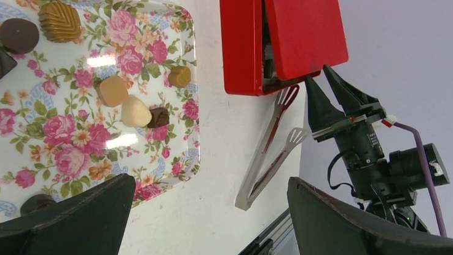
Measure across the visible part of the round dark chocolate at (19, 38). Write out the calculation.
Physical size ≈ 2.4 cm
Endpoints: (19, 18), (19, 53)
Apparent size = 53 − 18 = 35 px
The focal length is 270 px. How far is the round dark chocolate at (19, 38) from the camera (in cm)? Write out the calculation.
Distance from the camera = focal length × physical size ÷ apparent size = 270 × 2.4 ÷ 35 = 18.5 cm
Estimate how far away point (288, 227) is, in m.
0.756
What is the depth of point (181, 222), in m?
0.392
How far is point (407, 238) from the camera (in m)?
0.064
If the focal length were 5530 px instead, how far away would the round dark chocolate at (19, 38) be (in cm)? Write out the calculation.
Distance from the camera = focal length × physical size ÷ apparent size = 5530 × 2.4 ÷ 35 = 379.2 cm
